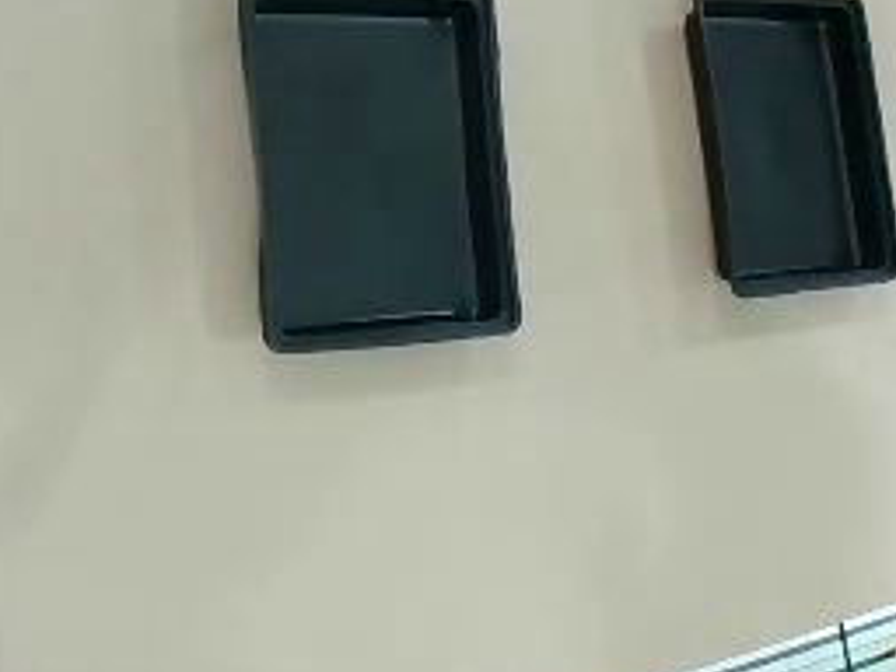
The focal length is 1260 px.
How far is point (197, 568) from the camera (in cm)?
60.7
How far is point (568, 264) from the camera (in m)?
0.708
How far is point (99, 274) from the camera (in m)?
0.586
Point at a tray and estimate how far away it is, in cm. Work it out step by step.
Position in the image: (376, 124)
Edges: (257, 165), (501, 147)
Apparent span = √((501 − 257)² + (165 − 147)²) = 245 px
Real span ≈ 13.0 cm
Distance from the camera = focal length × real span ÷ apparent span = 1260 × 13.0 ÷ 245 = 66.9 cm
